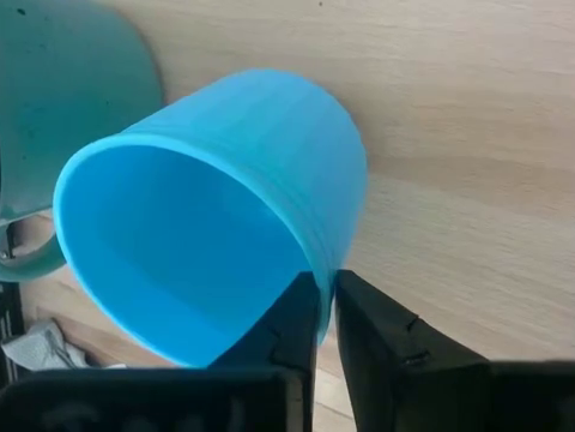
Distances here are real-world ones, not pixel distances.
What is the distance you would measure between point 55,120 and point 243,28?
89 mm

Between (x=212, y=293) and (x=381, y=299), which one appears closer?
(x=381, y=299)

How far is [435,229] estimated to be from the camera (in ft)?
0.561

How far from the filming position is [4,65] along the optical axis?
12.6cm

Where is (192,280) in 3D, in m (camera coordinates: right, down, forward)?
(-0.036, 0.024, 0.148)

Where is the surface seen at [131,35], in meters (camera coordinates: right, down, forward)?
(-0.077, -0.089, 0.190)

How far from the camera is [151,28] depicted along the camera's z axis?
0.635 ft

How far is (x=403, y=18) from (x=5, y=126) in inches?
5.79

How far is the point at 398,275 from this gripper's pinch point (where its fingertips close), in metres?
0.086

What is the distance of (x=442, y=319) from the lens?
18.2 centimetres

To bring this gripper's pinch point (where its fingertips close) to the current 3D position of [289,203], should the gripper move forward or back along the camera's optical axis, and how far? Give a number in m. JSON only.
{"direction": "back", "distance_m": 0.019}

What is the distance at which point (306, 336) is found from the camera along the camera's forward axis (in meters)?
0.070

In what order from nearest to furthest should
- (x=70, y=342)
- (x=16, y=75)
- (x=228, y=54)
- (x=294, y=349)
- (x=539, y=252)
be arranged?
(x=294, y=349)
(x=16, y=75)
(x=539, y=252)
(x=228, y=54)
(x=70, y=342)

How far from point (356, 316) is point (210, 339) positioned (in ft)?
0.221

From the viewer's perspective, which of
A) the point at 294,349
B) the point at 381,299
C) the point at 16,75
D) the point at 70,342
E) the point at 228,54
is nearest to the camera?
the point at 294,349

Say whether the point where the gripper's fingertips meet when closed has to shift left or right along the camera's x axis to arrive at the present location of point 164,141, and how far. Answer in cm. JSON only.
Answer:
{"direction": "left", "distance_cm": 3.8}

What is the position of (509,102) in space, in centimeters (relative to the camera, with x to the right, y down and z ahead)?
(8.3, -4.2, 14.6)

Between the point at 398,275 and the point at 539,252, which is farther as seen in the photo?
the point at 398,275

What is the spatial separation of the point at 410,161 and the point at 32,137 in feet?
0.478

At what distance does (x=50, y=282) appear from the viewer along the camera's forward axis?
0.533 meters

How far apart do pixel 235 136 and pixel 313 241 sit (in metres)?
0.032

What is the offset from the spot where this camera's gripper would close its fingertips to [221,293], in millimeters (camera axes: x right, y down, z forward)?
(-35, 10, 39)

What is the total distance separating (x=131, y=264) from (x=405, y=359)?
4.16 inches

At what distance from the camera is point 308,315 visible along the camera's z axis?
0.257 ft

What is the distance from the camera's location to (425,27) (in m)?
0.149

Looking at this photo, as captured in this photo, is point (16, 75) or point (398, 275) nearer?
point (16, 75)

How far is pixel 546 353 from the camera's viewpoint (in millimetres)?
169
